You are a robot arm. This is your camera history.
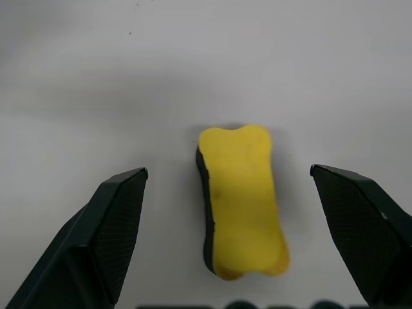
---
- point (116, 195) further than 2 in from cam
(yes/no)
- Yes
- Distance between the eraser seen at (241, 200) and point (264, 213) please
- 0.5 in
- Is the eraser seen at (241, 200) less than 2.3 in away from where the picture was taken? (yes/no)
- No
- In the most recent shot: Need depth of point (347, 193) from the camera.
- 3.1 in
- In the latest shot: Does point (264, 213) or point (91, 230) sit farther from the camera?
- Point (264, 213)
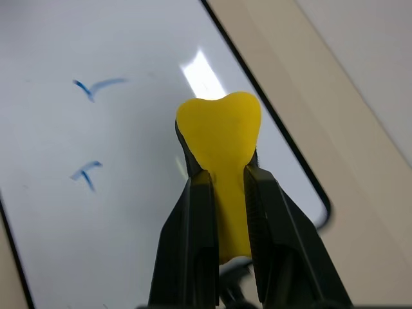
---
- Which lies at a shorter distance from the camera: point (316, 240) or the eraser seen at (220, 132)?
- Point (316, 240)
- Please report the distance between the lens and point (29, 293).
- 7.1 in
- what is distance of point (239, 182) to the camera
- 3.9 in
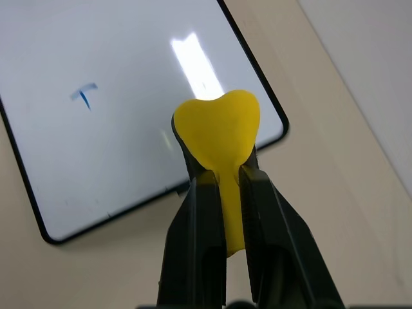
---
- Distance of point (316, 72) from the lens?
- 10.3 in
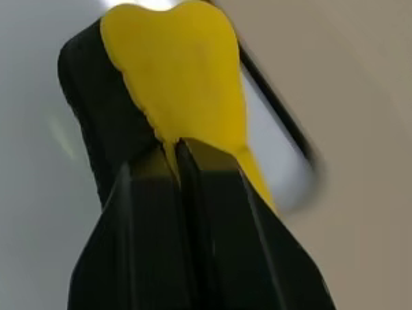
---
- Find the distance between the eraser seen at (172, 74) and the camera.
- 4.2 in
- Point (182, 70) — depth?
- 4.2 in
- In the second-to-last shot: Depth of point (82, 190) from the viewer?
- 7.9 in
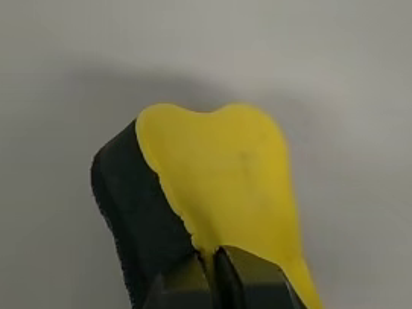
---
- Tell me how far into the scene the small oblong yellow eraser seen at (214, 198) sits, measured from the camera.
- 4.2 in
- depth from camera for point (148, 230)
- 3.8 in
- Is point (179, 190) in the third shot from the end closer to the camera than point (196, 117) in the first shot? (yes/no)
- No
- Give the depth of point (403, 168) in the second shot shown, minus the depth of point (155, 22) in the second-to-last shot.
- 4.6 in
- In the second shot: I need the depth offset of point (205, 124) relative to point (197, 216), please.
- 1.4 in
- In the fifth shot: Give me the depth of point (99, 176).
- 4.1 in
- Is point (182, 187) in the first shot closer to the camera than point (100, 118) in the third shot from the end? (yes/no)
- Yes
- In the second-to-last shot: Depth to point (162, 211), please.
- 2.9 in
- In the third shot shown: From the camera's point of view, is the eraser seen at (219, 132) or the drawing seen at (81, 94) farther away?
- The drawing
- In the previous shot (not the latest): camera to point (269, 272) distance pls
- 2.7 in
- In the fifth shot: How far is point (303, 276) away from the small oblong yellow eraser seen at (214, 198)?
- 1.1 in
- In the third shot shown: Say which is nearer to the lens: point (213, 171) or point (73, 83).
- Point (213, 171)
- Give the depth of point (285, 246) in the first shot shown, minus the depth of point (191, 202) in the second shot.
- 1.5 in
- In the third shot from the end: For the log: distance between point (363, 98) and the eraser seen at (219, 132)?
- 9.0 in
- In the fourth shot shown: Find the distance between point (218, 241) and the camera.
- 2.8 in
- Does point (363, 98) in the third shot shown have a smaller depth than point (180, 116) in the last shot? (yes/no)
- No
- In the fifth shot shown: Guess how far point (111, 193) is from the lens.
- 4.0 in
